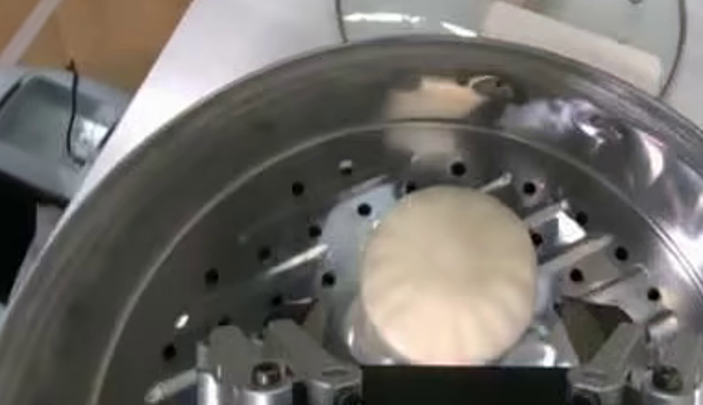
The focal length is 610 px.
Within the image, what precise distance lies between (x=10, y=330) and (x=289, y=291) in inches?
4.24

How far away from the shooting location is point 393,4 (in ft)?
1.573

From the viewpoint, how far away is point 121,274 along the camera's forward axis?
0.260 m

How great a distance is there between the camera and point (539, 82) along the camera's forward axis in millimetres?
232

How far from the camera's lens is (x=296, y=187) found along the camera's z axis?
300 millimetres

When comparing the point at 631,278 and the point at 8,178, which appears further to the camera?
the point at 8,178

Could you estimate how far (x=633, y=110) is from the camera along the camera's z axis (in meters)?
0.221

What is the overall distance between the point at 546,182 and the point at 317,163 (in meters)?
0.111

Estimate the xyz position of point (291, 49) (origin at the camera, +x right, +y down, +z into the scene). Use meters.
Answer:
(-0.046, -0.121, 0.478)

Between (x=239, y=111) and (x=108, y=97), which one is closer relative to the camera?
(x=239, y=111)

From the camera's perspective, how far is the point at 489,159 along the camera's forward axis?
11.43 inches

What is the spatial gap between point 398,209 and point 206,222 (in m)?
0.092

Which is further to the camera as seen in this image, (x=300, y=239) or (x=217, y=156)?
(x=300, y=239)

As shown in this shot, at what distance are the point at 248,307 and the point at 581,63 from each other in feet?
0.581

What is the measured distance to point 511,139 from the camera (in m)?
0.290

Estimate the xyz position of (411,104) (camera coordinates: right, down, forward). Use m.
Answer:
(0.028, -0.045, 0.276)

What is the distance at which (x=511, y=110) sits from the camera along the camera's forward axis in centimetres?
26.8
